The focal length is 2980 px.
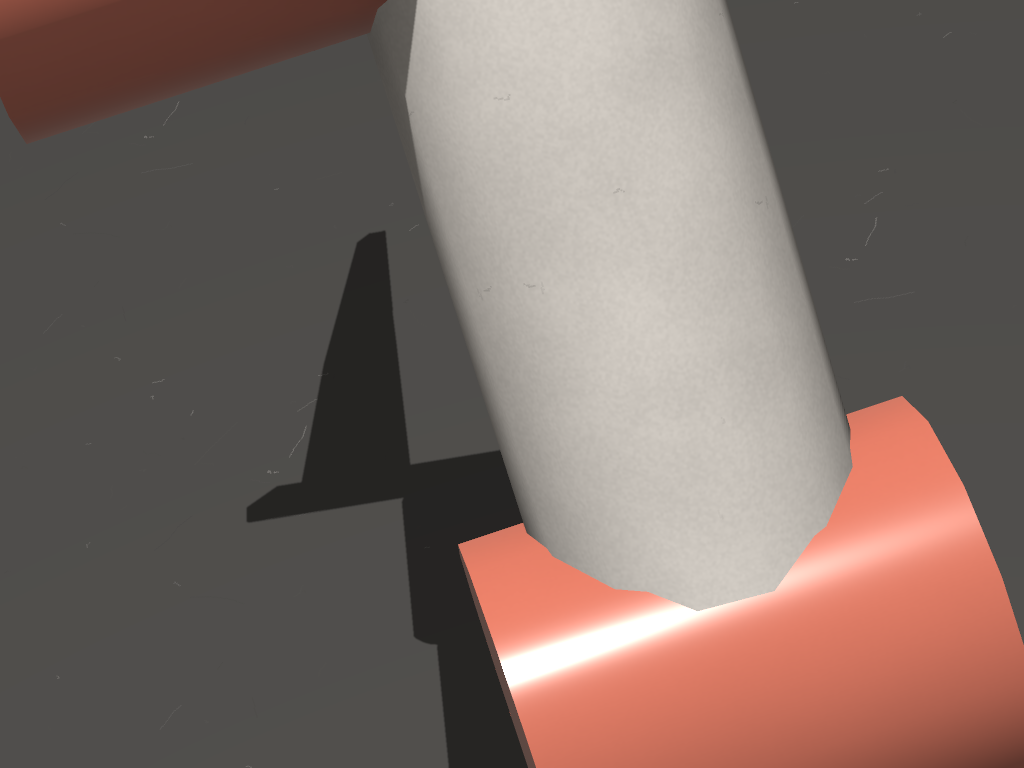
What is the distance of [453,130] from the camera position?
43.5 centimetres

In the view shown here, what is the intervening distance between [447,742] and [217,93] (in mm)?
305

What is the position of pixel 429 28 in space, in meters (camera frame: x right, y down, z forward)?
(-0.012, -0.051, 0.430)

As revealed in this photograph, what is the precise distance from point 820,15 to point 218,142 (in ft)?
0.643

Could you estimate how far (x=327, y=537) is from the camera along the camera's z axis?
812mm

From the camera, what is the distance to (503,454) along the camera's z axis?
1.522ft

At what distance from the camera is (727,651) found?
444mm

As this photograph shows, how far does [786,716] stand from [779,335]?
0.057 meters

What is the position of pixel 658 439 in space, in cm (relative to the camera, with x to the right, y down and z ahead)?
(2.2, 0.8, 44.0)

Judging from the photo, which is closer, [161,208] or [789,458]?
[789,458]

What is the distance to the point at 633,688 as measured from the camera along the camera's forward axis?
443 mm

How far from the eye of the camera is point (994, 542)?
2.491 feet

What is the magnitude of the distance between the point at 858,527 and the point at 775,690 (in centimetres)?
2.8

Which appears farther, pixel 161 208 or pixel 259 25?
pixel 161 208

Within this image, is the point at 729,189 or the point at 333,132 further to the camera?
the point at 333,132

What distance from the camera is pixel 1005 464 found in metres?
0.779

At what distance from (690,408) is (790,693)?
0.149 ft

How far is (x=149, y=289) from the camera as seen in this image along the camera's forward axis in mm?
908

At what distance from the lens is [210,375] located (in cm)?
87.2

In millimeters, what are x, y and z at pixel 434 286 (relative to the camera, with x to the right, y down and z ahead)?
(-23, -29, 881)
